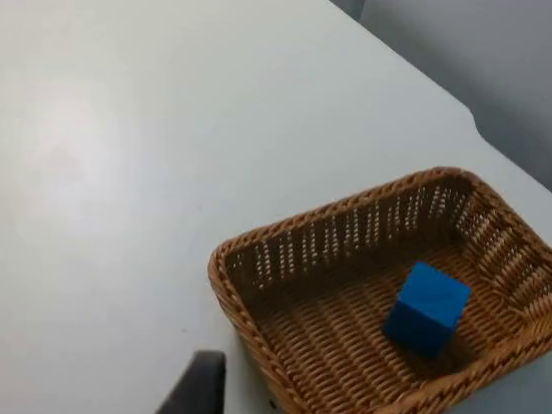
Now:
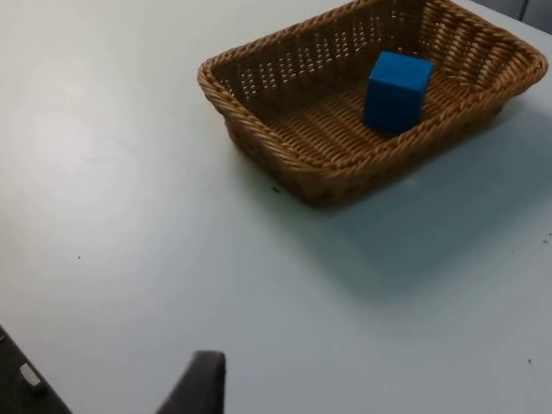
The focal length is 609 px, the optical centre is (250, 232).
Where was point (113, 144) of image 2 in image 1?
[104, 309]
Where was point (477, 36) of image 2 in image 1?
[522, 249]
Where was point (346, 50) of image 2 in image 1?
[376, 234]
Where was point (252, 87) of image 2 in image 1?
[268, 272]
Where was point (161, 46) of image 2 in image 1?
[179, 176]
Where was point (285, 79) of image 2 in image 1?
[304, 260]
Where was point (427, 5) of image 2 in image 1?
[474, 194]
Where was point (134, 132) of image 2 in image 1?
[130, 295]
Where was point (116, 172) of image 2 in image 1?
[101, 351]
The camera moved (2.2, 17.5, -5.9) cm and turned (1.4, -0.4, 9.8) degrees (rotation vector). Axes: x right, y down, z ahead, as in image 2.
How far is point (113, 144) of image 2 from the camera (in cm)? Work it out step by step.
Same point in image 1: (104, 309)
Lens distortion: small
Without the rotation = (104, 309) rotated by (-1.4, 0.4, -9.8) degrees = (124, 347)
Parallax in y = 347 - 144 = 203 px
Pixels from centre = 347 - 232 = 115 px
Depth = (focal length * move down - pixels from centre * move ahead) / parallax = (609 * 17.5 - 115 * (-5.9)) / 203 = (10657.5 - (-678.5)) / 203 = 11336 / 203 = 55.8 cm
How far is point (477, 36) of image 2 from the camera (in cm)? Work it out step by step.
Same point in image 1: (522, 249)
Lens distortion: small
Without the rotation = (522, 249) rotated by (-1.4, 0.4, -9.8) degrees = (527, 217)
Parallax in y = 217 - 36 = 181 px
Pixels from centre = 217 - 232 = -15 px
Depth = (focal length * move down - pixels from centre * move ahead) / parallax = (609 * 17.5 - (-15) * (-5.9)) / 181 = (10657.5 - 88.5) / 181 = 10569 / 181 = 58.4 cm
